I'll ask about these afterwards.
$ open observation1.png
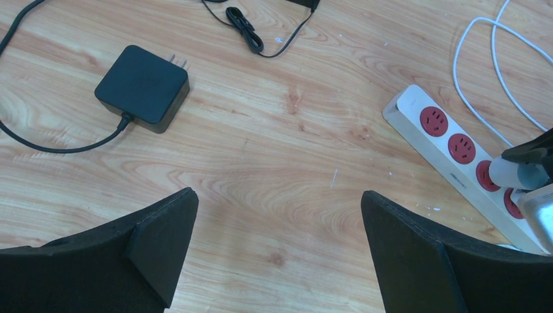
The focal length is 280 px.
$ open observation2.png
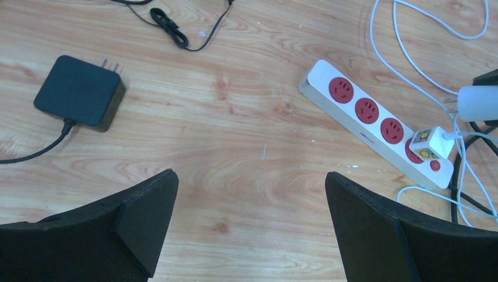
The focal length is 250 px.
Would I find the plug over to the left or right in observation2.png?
left
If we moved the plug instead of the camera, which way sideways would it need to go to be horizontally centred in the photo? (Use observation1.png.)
right
